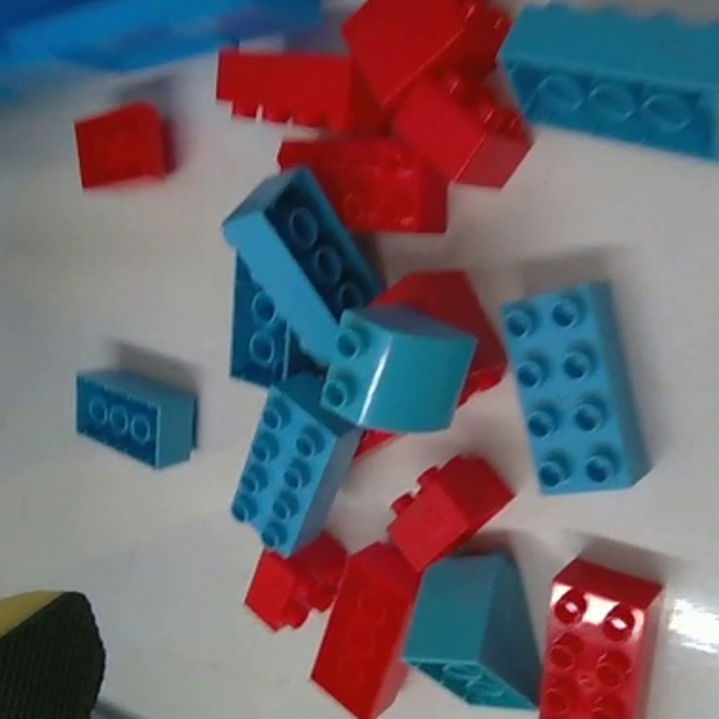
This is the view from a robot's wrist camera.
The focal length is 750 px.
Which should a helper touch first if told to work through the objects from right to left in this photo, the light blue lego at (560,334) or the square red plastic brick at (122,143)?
the light blue lego

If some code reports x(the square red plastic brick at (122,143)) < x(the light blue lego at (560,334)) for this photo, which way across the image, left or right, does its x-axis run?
right

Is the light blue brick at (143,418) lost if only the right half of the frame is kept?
yes

